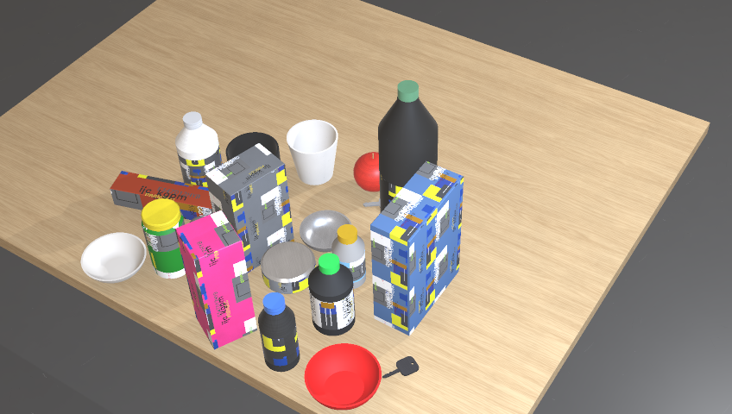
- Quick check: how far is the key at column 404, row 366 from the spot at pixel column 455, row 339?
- 0.09 metres
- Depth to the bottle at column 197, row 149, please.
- 1.66 metres
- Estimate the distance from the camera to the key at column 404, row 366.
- 1.48 metres
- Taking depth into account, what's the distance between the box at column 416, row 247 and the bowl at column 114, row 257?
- 0.53 metres
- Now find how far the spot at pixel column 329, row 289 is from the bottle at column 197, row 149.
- 0.36 metres
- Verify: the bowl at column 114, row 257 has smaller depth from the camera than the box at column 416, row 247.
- No
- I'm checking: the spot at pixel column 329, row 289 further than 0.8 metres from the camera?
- Yes
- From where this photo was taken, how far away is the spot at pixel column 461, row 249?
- 1.64 metres
